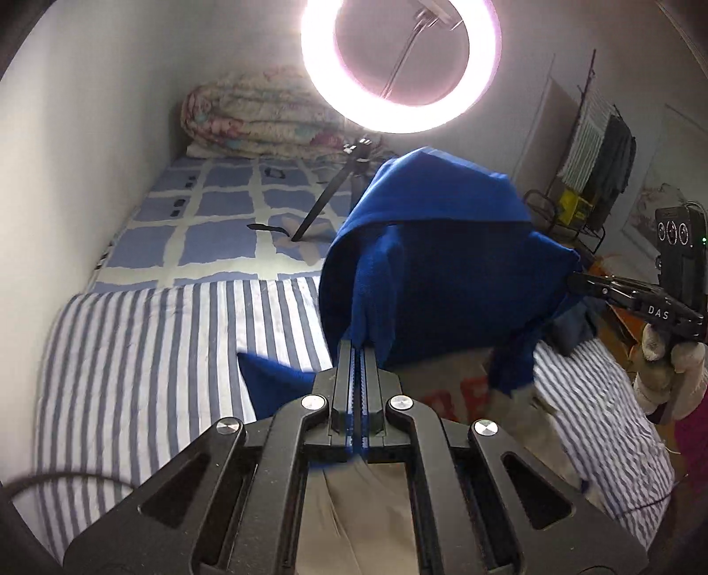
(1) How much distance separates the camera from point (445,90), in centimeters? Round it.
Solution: Point (445,90) sits about 29cm away.
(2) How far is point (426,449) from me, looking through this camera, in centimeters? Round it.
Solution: Close to 6cm.
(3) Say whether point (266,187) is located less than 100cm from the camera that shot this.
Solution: yes
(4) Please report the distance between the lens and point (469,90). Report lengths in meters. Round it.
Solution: 0.29m from the camera.
